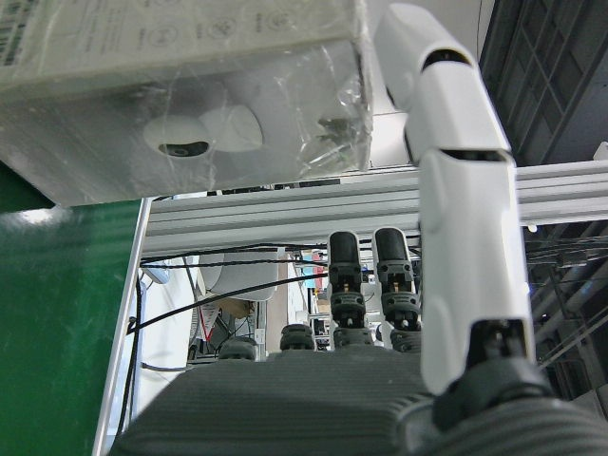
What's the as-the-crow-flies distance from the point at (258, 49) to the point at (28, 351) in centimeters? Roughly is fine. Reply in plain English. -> Close to 17 cm.
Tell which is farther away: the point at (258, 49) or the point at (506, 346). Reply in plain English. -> The point at (258, 49) sits farther back.
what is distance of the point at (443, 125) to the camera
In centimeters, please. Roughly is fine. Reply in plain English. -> 9 cm from the camera.
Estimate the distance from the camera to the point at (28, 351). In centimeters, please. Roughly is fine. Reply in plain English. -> About 20 cm.
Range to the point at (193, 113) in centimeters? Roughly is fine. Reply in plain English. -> Depth: 17 cm.
